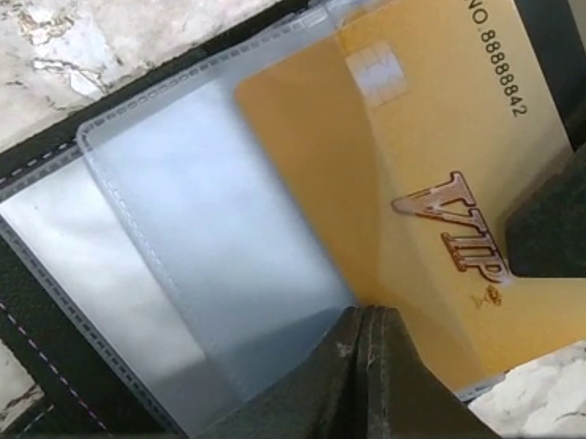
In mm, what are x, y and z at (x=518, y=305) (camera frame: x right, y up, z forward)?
(51, -19, 148)

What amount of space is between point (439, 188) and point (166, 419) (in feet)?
0.233

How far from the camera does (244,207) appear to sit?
0.449 ft

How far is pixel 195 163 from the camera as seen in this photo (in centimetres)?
13.3

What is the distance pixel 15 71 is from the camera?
0.128 m

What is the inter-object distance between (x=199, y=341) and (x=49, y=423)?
0.101ft

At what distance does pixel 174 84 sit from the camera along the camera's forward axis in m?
0.132

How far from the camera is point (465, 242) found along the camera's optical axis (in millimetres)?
142

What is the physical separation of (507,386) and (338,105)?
3.51 inches

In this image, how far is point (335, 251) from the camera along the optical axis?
143 millimetres

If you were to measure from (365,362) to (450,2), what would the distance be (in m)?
0.073

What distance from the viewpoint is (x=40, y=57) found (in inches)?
5.07

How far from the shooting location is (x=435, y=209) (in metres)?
0.140

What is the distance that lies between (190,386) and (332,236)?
0.134 ft

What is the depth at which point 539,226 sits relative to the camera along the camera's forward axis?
0.127m

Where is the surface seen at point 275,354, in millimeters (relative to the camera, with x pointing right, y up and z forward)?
(-3, -28, 143)

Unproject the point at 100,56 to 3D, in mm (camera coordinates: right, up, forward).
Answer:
(-34, 30, 131)

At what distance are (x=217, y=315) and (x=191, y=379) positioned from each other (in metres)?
0.014
